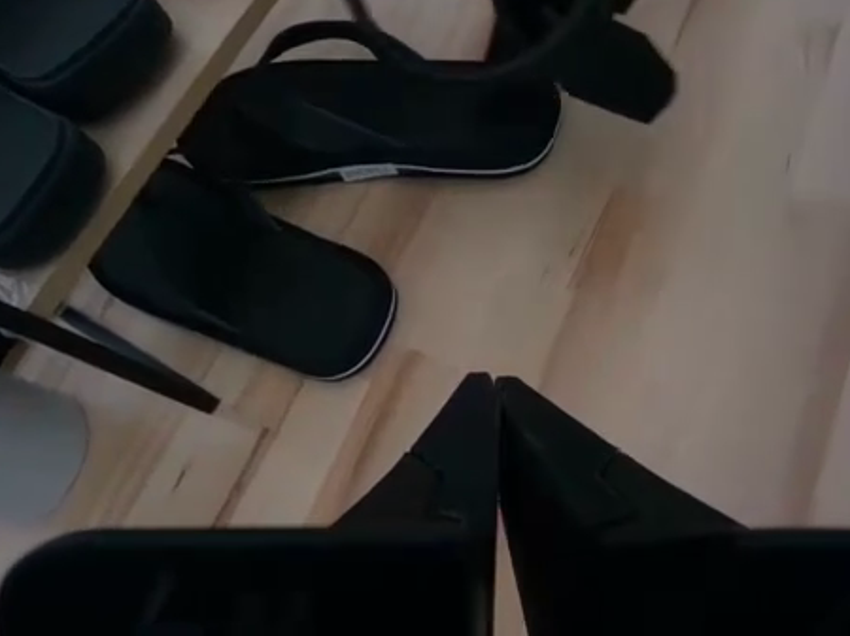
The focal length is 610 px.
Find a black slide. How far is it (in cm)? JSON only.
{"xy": [203, 261], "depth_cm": 40.9}
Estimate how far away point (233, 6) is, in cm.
31.4
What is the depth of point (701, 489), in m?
0.293
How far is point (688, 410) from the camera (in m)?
0.310
